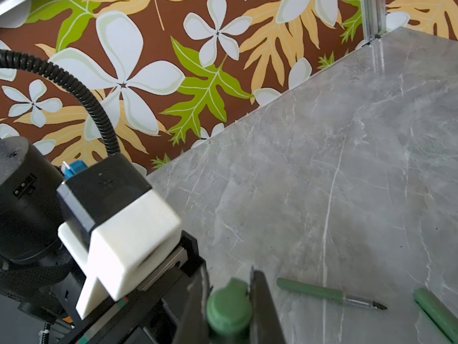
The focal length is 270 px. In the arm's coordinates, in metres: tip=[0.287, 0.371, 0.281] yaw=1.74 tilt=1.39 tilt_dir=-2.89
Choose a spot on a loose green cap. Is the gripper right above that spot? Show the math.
Loose green cap: pixel (448, 322)
Going straight down, the gripper lands: below the image
Gap right in the image: about 0.127 m
Gap up in the image: about 0.056 m
Image right, in the arm's axes = (cos(yaw), sin(yaw)) = (cos(1.74), sin(1.74)) = (-0.168, 0.986)
Image up, in the arm's axes = (-sin(yaw), cos(yaw)) = (-0.986, -0.168)
Move = gap right * image right + gap up * image up = 0.127 * (-0.168, 0.986) + 0.056 * (-0.986, -0.168) = (-0.077, 0.116) m
Target = tip + move = (0.287, 0.371) + (-0.077, 0.116) = (0.210, 0.487) m
Distance to move = sqrt((-0.077)^2 + 0.116^2) = 0.139 m
Lined up (within 0.02 m)? 0.139 >= 0.02, so no
